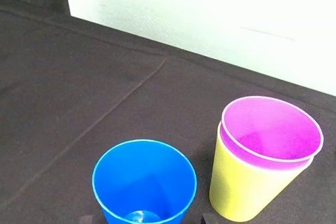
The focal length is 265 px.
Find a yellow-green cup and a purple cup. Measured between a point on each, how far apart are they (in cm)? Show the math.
Yellow-green cup: pixel (247, 187), depth ≈ 18.4 cm
Purple cup: pixel (272, 131), depth ≈ 20.8 cm
Gap in the image plane ≈ 5.0 cm
Depth gap = 20.8 − 18.4 = 2.4 cm
Total distance = √(gap in the image plane² + depth gap²) = √(5.0² + 2.4²) = 5.5 cm
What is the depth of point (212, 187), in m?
0.227
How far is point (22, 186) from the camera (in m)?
0.257
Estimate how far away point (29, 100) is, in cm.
35.3
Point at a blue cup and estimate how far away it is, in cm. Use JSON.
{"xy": [145, 197], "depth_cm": 22.3}
